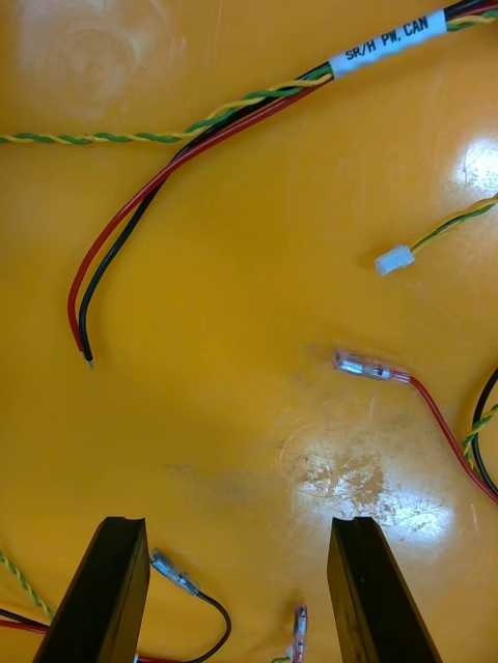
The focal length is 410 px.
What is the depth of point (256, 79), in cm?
9.5
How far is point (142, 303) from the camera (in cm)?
11.6
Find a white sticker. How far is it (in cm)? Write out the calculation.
Position in the image: (419, 31)
Edge pixels: (331, 68), (445, 20)
Size in the image = √((445 - 331)² + (68 - 20)²) = 124 px
Real size ≈ 2.6 cm
Depth = focal length × real size / size in the image = 410 × 2.6 / 124 = 8.6 cm
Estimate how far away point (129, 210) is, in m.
0.107
